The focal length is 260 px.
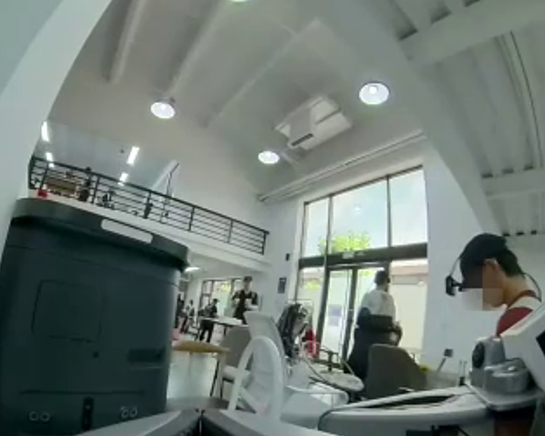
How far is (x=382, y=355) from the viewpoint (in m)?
1.571

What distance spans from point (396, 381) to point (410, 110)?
17.142 feet

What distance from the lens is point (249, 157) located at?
7279mm

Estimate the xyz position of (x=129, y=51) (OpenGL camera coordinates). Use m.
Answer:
(-2.556, 3.508, -4.540)

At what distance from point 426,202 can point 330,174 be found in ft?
7.404

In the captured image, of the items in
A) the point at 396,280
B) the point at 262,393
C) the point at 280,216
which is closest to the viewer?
the point at 262,393

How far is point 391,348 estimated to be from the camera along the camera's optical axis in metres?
1.534

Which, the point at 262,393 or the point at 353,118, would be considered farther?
the point at 353,118

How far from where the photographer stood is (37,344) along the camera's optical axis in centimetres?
34.7

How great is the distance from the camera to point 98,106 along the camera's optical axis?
16.160ft

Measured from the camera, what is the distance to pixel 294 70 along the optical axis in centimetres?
493.7

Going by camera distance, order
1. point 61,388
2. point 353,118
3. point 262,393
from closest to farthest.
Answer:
point 61,388, point 262,393, point 353,118

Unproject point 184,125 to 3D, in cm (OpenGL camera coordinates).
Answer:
(-199.1, 229.3, -616.0)

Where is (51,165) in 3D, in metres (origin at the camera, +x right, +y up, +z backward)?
(-4.608, 1.434, -4.490)

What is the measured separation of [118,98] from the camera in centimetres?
515.4

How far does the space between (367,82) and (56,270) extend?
17.947ft

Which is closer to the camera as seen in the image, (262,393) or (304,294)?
(262,393)

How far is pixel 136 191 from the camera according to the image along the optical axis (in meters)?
5.671

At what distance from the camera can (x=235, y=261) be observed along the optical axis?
6.634 metres

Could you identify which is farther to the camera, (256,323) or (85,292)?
(256,323)

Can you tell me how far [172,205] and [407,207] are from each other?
199.04 inches

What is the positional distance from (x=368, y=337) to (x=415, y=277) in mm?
2859

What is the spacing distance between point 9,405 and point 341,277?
599.2 centimetres
